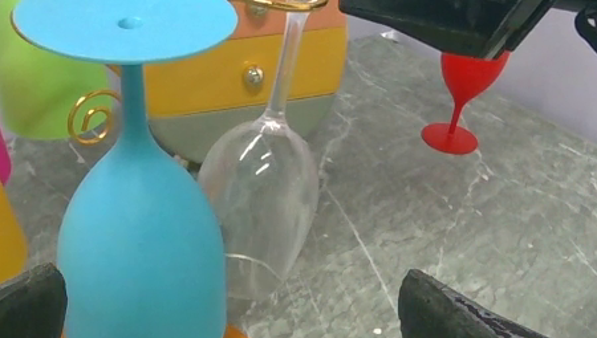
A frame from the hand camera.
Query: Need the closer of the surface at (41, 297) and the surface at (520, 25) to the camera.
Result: surface at (41, 297)
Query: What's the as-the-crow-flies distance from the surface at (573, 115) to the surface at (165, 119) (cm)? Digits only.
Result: 62.1
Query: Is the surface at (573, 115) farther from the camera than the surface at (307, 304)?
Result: yes
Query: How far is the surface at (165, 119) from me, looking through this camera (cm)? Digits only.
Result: 60.1
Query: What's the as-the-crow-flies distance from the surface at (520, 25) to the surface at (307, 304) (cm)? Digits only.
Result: 33.0
